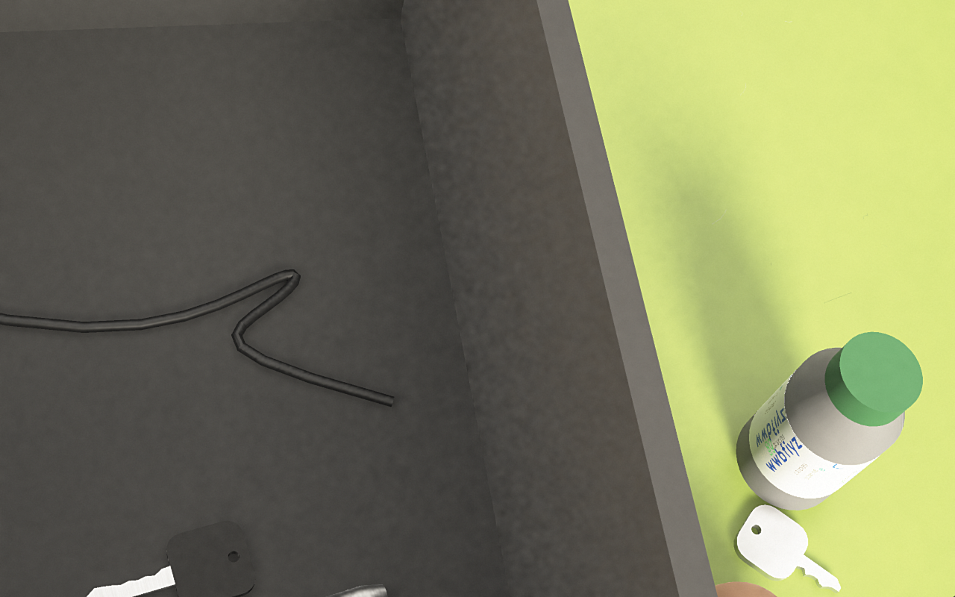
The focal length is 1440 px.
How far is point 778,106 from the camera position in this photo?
0.644 meters

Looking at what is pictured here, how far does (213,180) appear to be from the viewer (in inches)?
22.52

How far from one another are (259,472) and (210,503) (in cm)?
2.1

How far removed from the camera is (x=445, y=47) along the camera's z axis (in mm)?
546

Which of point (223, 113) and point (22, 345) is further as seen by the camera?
point (223, 113)

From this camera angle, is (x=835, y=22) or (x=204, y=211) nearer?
(x=204, y=211)

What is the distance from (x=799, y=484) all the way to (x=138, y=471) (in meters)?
0.242

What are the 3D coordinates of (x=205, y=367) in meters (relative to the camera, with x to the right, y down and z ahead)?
(-0.101, 0.026, 0.536)

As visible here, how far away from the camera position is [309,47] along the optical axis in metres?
0.609

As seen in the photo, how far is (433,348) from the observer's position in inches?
21.93

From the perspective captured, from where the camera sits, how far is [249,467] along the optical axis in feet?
1.714

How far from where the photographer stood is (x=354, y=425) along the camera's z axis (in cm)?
53.7

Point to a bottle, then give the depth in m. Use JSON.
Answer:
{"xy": [829, 421], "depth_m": 0.500}

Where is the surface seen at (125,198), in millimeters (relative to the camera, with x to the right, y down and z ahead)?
(-137, -39, 561)

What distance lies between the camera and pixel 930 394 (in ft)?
1.943

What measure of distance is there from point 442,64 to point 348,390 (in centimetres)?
13.0

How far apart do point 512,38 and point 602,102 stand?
6.96 inches

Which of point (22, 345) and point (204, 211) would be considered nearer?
point (22, 345)
